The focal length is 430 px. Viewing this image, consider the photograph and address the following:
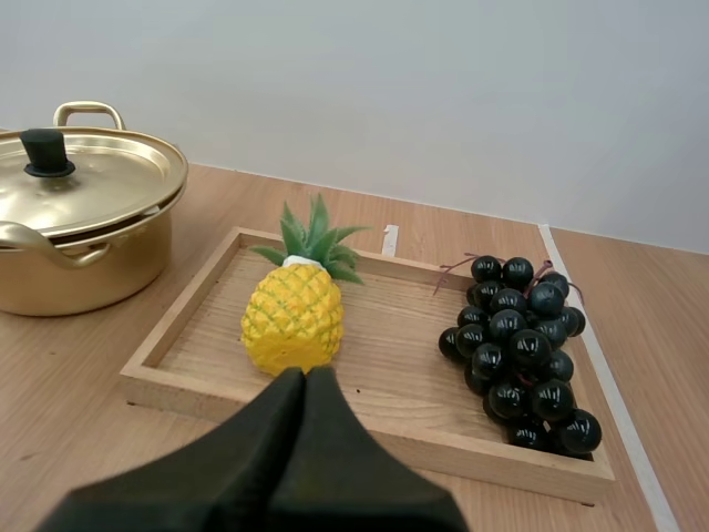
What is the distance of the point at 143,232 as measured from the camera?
10.97 inches

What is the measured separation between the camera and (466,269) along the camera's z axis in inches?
15.35

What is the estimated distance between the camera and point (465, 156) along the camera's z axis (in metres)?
0.446

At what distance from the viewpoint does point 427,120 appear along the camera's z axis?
16.93 inches

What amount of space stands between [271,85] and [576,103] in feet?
0.967

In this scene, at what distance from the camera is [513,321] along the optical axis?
9.63 inches

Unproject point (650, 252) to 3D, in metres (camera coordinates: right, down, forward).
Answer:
(0.313, -0.019, 0.457)

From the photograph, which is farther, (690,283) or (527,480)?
(690,283)

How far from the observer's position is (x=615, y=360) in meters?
0.318

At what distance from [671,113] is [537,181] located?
126 mm

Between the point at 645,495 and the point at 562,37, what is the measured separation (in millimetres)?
354

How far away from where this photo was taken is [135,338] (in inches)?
11.07

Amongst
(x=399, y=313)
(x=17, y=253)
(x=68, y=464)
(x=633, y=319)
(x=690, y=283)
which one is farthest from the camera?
(x=690, y=283)

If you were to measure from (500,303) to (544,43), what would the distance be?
0.256 metres

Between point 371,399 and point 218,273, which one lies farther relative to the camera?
point 218,273

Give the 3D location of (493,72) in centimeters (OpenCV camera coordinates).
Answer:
(12.5, -18.2, 39.6)

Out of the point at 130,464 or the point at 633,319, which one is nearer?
the point at 130,464

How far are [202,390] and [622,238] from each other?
45.7 cm

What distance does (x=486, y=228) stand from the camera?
455mm

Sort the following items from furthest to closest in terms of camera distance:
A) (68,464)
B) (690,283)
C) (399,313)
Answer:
1. (690,283)
2. (399,313)
3. (68,464)

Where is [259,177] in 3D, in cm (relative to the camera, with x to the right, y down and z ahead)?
(-11.1, -10.4, 48.9)

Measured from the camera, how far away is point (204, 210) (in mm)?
420

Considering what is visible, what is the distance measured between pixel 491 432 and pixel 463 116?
0.303m
